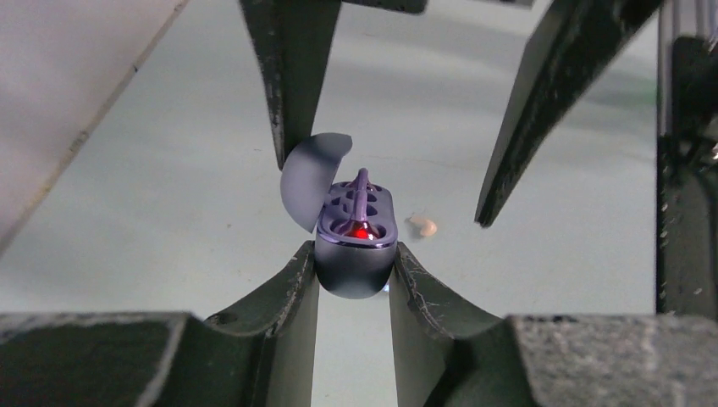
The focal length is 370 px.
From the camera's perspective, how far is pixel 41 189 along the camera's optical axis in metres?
0.474

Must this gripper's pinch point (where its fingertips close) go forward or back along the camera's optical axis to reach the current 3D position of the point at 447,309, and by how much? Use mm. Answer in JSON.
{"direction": "back", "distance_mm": 70}

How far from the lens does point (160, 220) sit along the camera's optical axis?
0.432 m

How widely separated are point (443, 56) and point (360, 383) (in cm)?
42.6

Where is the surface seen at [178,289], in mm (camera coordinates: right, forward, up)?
(-200, 395, -93)

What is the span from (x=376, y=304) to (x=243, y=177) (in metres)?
0.397

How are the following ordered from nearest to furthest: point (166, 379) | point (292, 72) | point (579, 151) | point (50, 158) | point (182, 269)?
1. point (166, 379)
2. point (292, 72)
3. point (182, 269)
4. point (579, 151)
5. point (50, 158)

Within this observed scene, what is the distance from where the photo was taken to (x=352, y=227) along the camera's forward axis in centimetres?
11.3

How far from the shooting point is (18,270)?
0.419 metres

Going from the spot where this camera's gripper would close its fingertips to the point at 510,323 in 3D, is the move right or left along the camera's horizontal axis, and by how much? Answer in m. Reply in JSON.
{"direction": "right", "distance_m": 0.016}

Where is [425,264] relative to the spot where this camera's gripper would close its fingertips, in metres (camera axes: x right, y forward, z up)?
(0.070, 0.240, -0.045)

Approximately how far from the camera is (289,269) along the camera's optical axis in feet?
0.352

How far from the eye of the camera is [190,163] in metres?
0.463

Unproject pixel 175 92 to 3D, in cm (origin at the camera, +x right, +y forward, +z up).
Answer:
(-26.4, 51.4, 15.8)

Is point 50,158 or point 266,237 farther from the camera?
point 50,158

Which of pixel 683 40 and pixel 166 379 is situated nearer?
pixel 166 379

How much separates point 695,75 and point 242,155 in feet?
1.900

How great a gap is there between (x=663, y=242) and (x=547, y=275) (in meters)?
0.132

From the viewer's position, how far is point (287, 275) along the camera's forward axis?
0.103 meters

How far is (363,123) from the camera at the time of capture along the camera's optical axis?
47.0 centimetres

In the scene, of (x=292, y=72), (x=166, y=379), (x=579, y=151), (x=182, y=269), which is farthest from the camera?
(x=579, y=151)

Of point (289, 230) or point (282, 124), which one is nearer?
point (282, 124)

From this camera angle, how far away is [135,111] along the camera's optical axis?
1.660 feet

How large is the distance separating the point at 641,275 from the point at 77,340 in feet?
1.521

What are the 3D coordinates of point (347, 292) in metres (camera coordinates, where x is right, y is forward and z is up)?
(-0.004, 0.115, -0.028)

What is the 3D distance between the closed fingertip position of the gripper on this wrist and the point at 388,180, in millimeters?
291

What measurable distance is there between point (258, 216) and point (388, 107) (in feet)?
0.710
